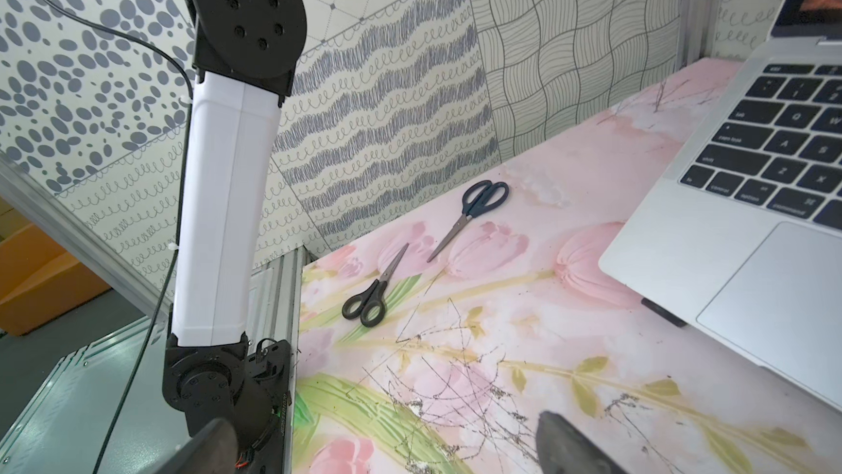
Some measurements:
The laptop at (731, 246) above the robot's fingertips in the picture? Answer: yes
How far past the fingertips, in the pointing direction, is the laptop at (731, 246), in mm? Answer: 162 millimetres
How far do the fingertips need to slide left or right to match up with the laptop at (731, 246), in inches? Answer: right 10 inches
